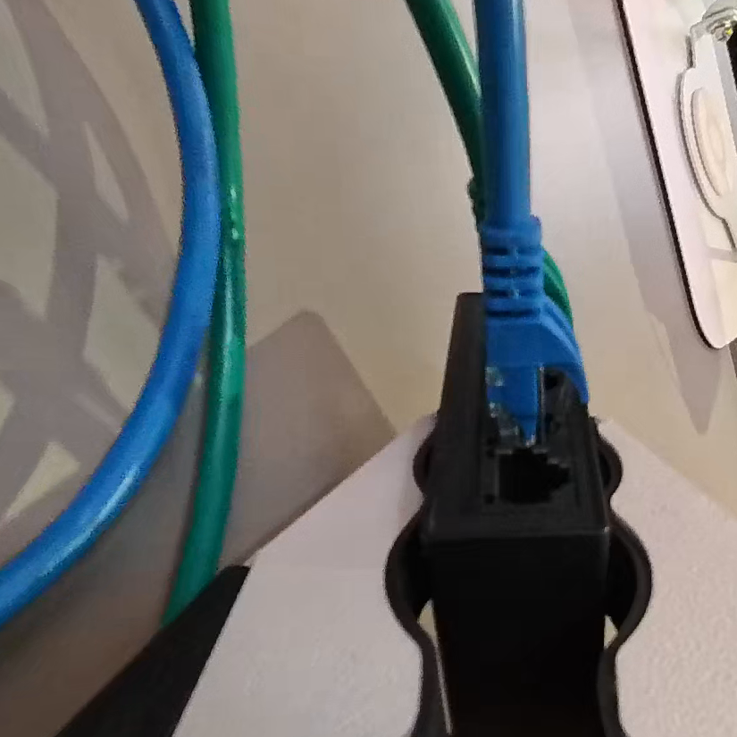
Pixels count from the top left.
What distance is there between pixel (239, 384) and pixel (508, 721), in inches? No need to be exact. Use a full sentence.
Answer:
Going straight from pixel (239, 384) to pixel (508, 721) covers 3 inches.
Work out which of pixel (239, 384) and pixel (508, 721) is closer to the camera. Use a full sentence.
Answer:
Checking pixel (239, 384) against pixel (508, 721), the one with less depth is pixel (508, 721).
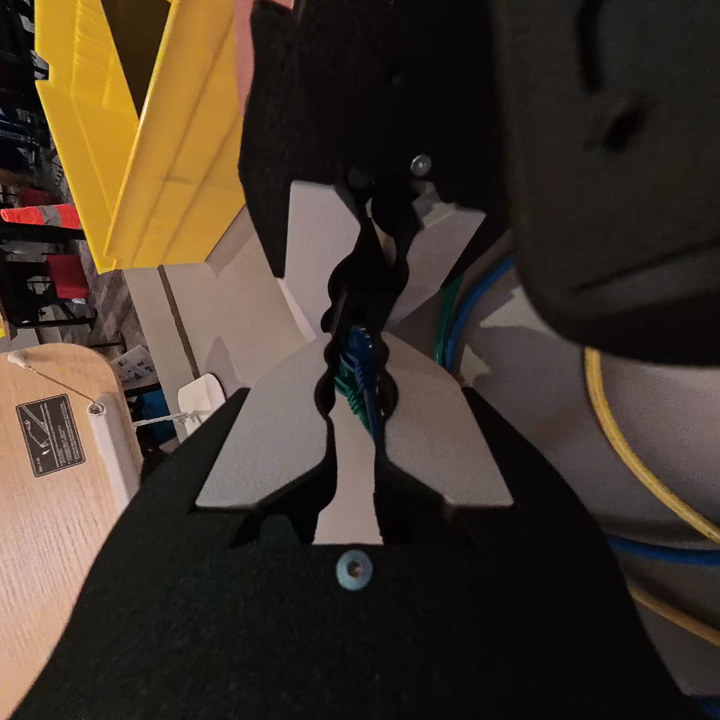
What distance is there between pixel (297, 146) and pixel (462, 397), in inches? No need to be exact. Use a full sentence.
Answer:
Going straight from pixel (297, 146) to pixel (462, 397) covers 3 inches.
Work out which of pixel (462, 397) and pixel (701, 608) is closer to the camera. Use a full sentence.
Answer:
Checking pixel (462, 397) against pixel (701, 608), the one with less depth is pixel (462, 397).
